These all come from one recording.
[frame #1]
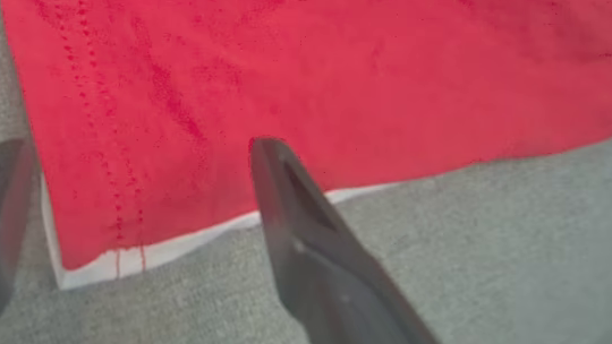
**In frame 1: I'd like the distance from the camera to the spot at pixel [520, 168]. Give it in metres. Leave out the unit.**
0.205

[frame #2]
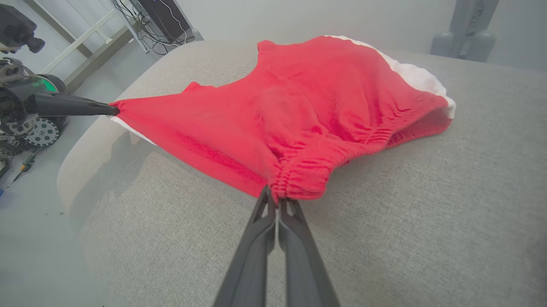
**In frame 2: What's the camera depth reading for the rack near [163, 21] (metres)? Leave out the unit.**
1.245

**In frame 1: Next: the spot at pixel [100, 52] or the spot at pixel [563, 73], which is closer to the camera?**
spot at pixel [100, 52]

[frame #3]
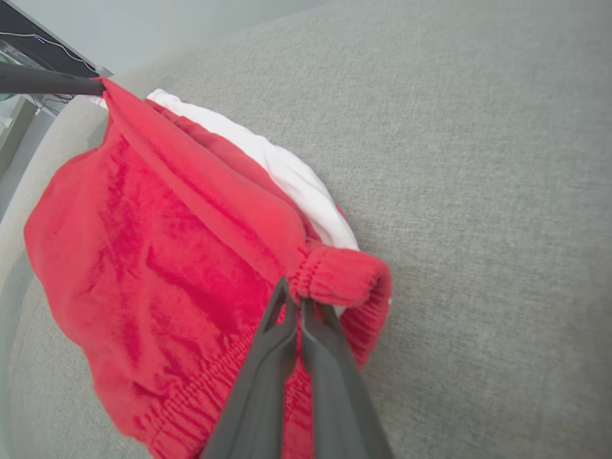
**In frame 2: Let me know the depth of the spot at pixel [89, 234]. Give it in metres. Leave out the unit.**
0.281

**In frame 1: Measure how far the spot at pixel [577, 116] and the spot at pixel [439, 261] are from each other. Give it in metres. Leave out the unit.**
0.068

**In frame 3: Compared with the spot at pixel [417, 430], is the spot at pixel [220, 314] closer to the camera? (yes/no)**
no

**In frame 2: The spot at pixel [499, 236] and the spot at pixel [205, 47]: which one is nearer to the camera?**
spot at pixel [499, 236]

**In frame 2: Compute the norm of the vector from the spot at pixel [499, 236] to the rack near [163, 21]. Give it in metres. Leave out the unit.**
1.628

